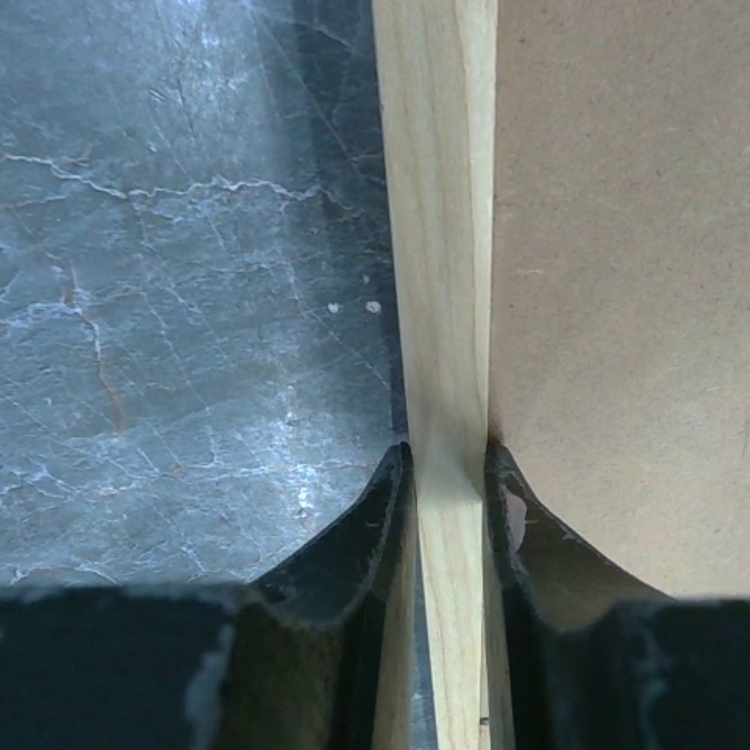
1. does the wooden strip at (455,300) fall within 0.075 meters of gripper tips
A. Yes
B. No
A. Yes
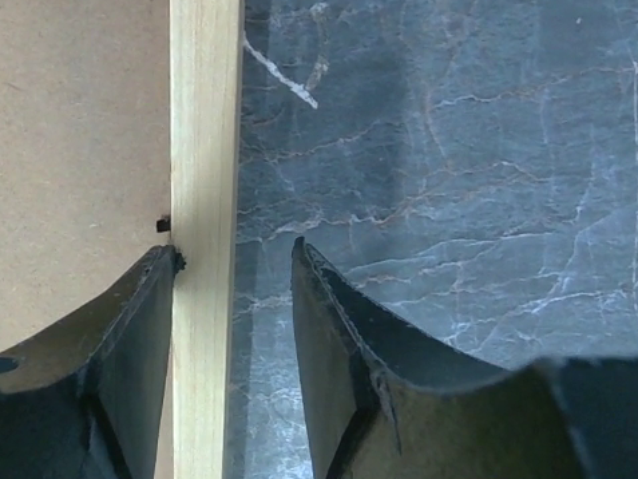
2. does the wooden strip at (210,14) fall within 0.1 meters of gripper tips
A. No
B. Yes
B. Yes
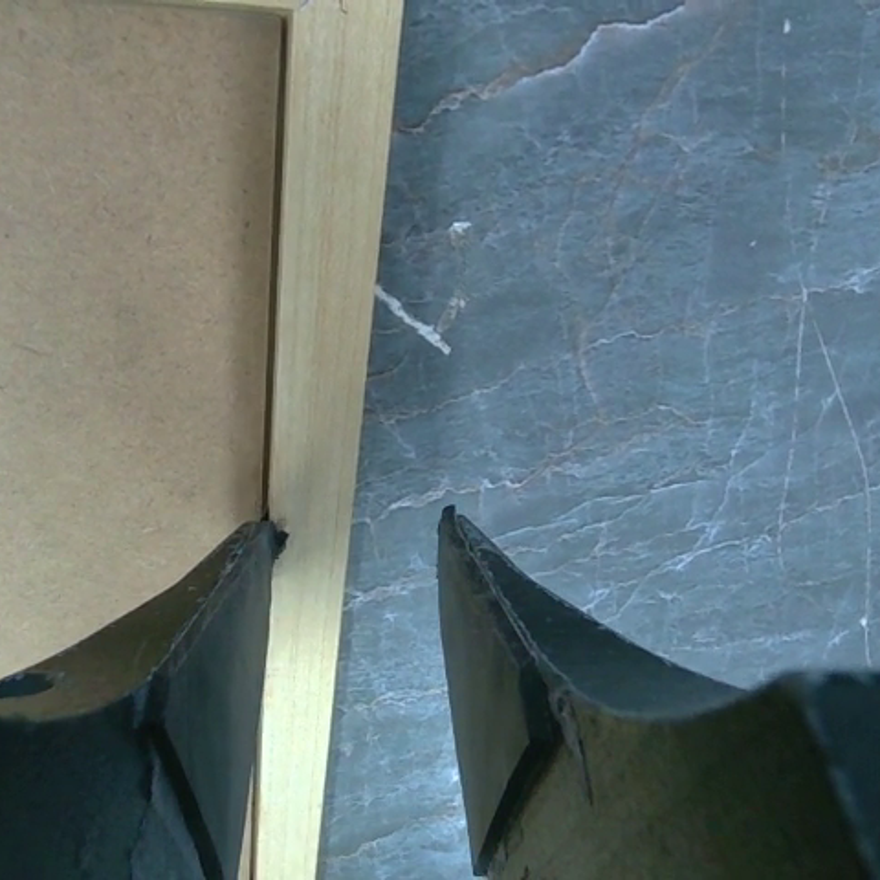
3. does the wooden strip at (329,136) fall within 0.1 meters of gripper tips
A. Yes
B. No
A. Yes
